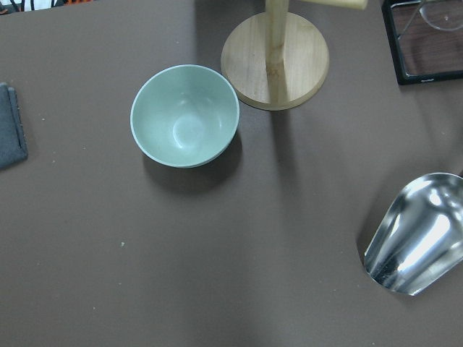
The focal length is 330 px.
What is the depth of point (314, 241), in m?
0.41
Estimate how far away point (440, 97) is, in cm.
44.3
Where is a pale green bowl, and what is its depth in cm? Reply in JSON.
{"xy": [184, 116], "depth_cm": 45.5}
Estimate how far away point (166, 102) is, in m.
0.44
